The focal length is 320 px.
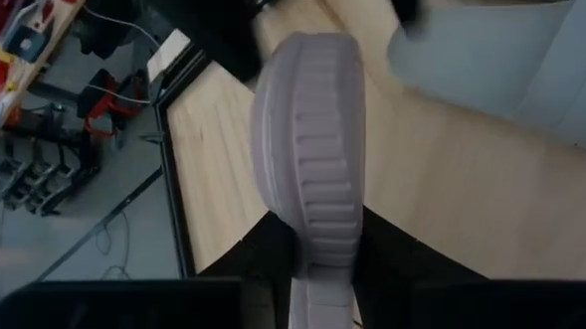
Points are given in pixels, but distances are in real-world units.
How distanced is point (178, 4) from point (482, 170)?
27.1 cm

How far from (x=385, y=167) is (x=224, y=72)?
39.4 centimetres

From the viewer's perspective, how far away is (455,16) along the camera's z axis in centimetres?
28.5

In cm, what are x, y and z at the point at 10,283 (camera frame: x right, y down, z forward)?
(-315.4, 133.2, 353.7)

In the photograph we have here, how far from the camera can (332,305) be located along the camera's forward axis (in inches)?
3.61

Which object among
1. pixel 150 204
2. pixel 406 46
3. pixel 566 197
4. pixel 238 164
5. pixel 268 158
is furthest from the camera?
pixel 150 204

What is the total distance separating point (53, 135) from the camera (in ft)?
9.041

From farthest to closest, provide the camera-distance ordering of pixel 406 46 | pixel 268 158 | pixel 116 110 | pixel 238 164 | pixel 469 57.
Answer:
1. pixel 116 110
2. pixel 238 164
3. pixel 406 46
4. pixel 469 57
5. pixel 268 158

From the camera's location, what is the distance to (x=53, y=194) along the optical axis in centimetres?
293.2

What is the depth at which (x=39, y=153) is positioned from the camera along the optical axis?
102.18 inches

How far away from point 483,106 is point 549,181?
2.91 inches

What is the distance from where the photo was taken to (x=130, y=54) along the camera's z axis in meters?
2.732

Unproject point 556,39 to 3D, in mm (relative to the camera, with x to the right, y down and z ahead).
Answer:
(169, -80, 206)

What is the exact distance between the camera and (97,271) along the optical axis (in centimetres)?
251.8

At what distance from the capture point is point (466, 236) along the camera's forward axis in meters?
0.269

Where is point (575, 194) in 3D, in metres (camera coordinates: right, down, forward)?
(0.204, 0.022, 0.233)

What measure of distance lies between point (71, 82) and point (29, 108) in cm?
49.1

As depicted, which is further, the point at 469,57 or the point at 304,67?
the point at 469,57

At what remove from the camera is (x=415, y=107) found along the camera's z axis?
0.318 metres

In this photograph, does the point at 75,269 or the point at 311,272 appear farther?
the point at 75,269

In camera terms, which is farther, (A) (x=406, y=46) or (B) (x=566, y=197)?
(A) (x=406, y=46)

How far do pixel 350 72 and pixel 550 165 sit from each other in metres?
0.246

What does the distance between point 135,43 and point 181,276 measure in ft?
9.064
